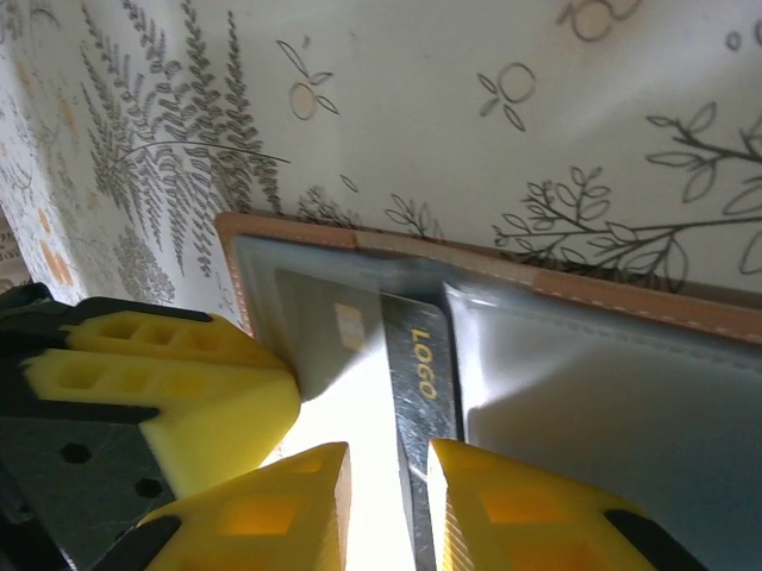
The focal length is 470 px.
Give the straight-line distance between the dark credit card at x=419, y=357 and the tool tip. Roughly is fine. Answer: About 2 centimeters.
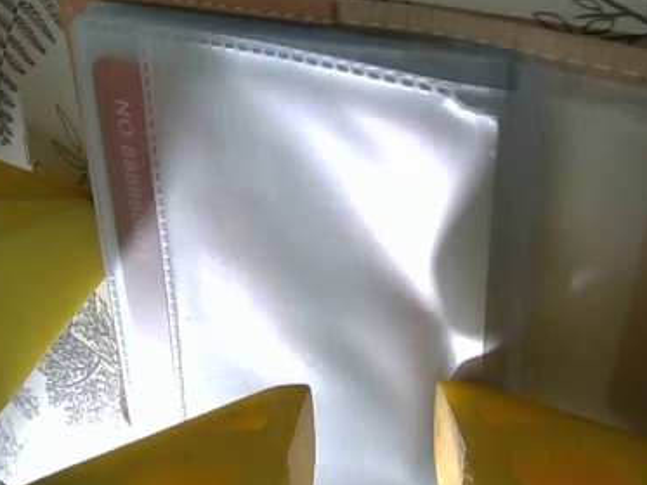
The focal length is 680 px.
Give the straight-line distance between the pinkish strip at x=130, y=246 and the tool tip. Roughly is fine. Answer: About 6 centimeters.
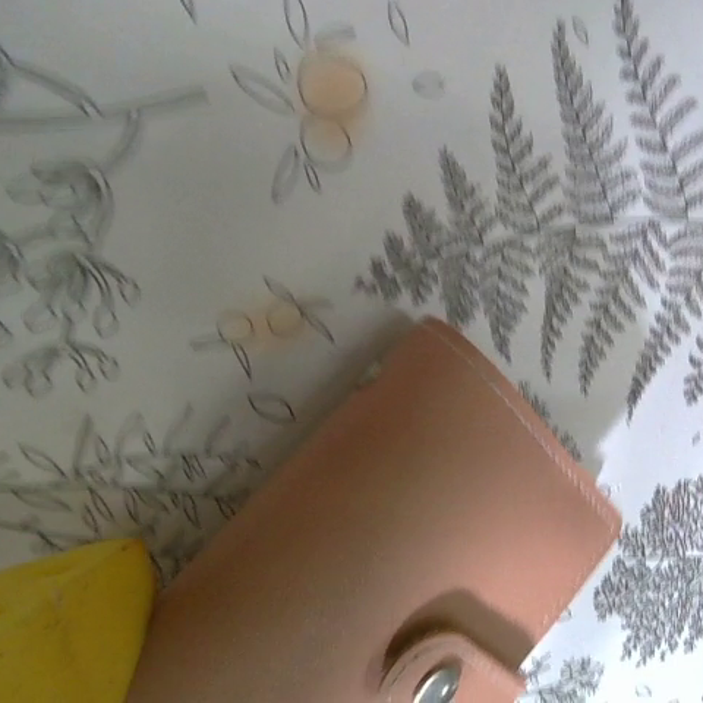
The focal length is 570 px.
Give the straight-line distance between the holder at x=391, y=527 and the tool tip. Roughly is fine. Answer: About 1 centimeter.
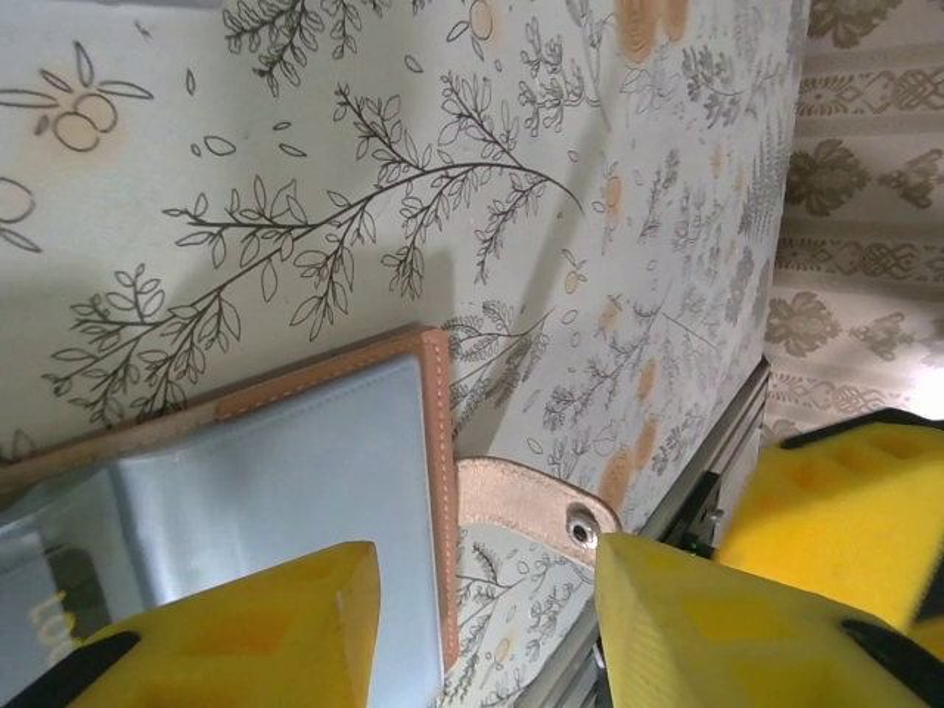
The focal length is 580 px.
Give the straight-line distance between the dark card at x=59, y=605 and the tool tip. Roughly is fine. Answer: About 6 centimeters.
